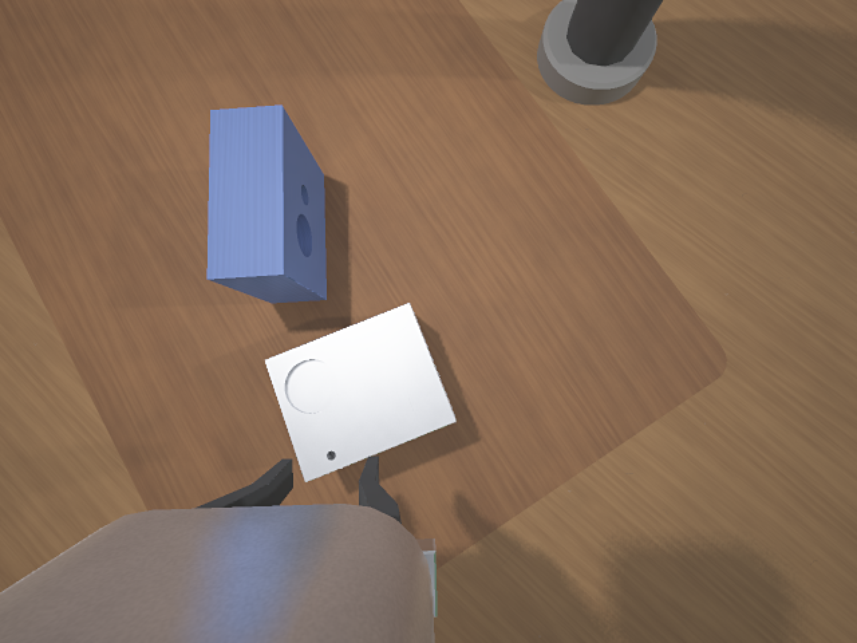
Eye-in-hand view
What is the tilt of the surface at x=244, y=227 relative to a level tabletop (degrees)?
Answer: About 0°.
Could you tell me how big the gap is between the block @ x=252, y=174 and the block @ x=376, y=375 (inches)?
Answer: About 1.4in.
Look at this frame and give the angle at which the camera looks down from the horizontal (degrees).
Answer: About 83°.
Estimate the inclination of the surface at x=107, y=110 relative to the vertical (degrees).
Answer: About 90°.
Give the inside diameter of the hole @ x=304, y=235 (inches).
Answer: About 1.1in.
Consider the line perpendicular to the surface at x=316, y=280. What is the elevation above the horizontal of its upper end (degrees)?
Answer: About 0°.
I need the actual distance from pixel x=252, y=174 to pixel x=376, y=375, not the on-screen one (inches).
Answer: About 5.6in.
